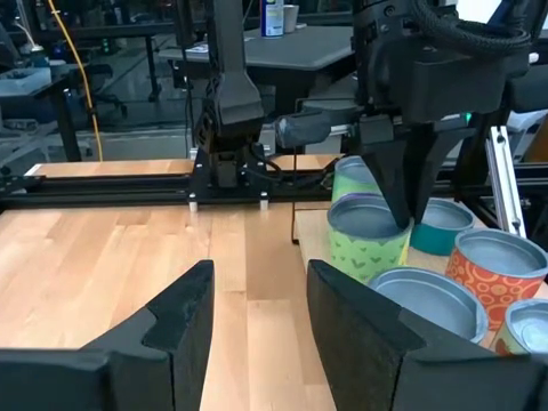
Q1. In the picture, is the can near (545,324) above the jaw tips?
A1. No.

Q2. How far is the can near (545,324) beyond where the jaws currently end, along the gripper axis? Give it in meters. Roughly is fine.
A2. 0.10 meters forward.

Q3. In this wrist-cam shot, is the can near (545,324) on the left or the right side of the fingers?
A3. Right for the can near (545,324).

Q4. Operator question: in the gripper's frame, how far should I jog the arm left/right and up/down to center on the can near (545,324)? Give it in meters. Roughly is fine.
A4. The gripper should go 0.19 meters right and 0.09 meters down.

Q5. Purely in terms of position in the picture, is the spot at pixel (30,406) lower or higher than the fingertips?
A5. In the picture, the spot at pixel (30,406) appears lower than the fingertips.

